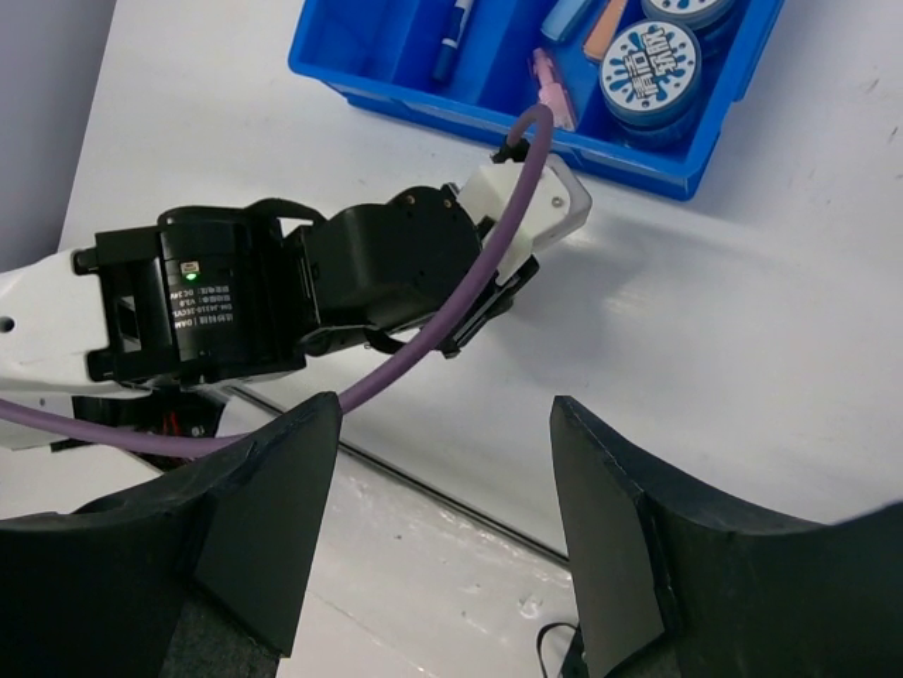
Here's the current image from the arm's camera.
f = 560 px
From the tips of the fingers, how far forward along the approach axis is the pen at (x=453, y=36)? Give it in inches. about 16.6 in
